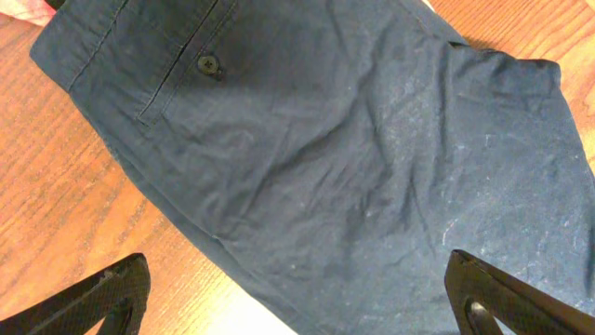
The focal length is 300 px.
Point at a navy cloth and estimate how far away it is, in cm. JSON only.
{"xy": [346, 147], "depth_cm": 24.8}
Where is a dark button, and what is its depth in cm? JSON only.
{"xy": [207, 60], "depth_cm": 23.6}
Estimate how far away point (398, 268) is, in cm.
25.9
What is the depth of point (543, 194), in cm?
25.8
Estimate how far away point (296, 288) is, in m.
0.256
